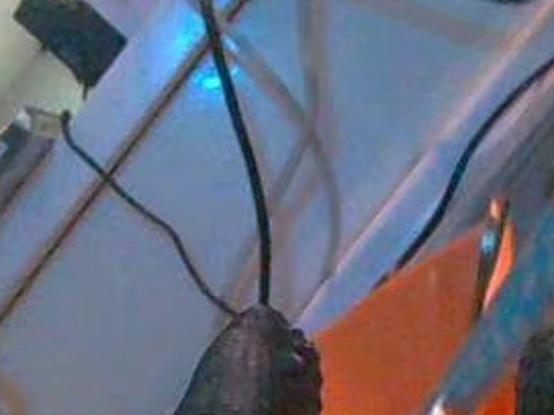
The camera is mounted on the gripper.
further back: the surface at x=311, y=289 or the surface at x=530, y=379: the surface at x=311, y=289
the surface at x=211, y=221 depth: 0.541 m
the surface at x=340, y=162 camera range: 0.553 m
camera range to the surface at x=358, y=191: 0.557 m
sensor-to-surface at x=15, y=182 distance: 0.515 m
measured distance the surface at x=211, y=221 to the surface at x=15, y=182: 0.120 m
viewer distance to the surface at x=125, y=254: 0.541 m
